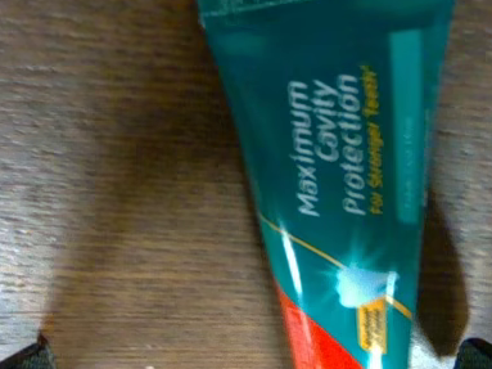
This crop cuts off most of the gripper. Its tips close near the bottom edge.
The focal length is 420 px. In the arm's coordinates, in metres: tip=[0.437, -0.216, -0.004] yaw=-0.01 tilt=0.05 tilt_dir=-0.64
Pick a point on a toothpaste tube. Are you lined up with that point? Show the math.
Toothpaste tube: pixel (329, 48)
Going straight down, the gripper lands at: (256, 351)
Offset right in the picture: about 0.009 m
Offset up in the picture: about 0.068 m
Picture right, in the arm's axes = (cos(yaw), sin(yaw)) = (cos(-0.01), sin(-0.01)) = (1.000, -0.010)
Picture up, in the arm's axes = (-sin(yaw), cos(yaw)) = (0.010, 1.000)
Move = offset right * picture right + offset up * picture up = 0.009 * (1.000, -0.010) + 0.068 * (0.010, 1.000) = (0.010, 0.068) m
Target = tip + move = (0.437, -0.216) + (0.010, 0.068) = (0.447, -0.148) m
Length of the move = sqrt(0.010^2 + 0.068^2) = 0.069 m
Lined up (within 0.02 m)? 0.069 >= 0.02, so no
